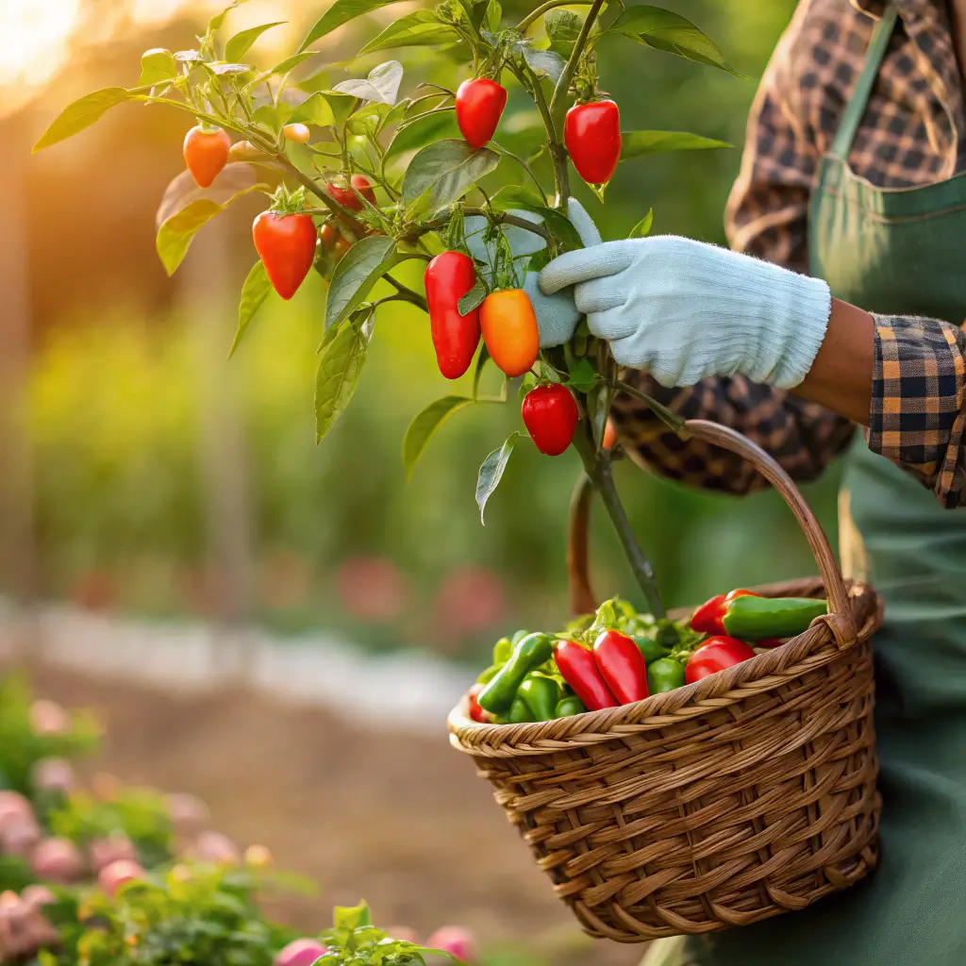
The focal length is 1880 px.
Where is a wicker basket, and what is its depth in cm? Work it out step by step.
Pixel: (707, 772)
Edge pixels: (557, 884), (877, 625)
Size in the image = sqrt((877 - 557)**2 + (884 - 625)**2) = 412 px
True size ~ 27.4 cm
Distance = focal length * true size / size in the image = 1880 * 27.4 / 412 = 125.0 cm
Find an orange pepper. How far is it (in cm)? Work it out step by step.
Pixel: (510, 330)
Edge pixels: (502, 290), (519, 374)
Size in the image = sqrt((519 - 502)**2 + (374 - 290)**2) = 86 px
True size ~ 5.6 cm
Distance = focal length * true size / size in the image = 1880 * 5.6 / 86 = 122.4 cm
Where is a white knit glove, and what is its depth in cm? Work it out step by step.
Pixel: (696, 308)
Edge pixels: (540, 276), (824, 337)
Size in the image = sqrt((824 - 540)**2 + (337 - 276)**2) = 290 px
True size ~ 19.7 cm
Distance = focal length * true size / size in the image = 1880 * 19.7 / 290 = 127.7 cm
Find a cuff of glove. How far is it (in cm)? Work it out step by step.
Pixel: (799, 332)
Edge pixels: (779, 389), (817, 278)
Size in the image = sqrt((817 - 779)**2 + (389 - 278)**2) = 117 px
True size ~ 7.9 cm
Distance = focal length * true size / size in the image = 1880 * 7.9 / 117 = 126.9 cm
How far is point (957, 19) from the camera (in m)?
1.430
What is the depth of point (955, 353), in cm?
130.1
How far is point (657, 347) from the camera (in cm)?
127.0
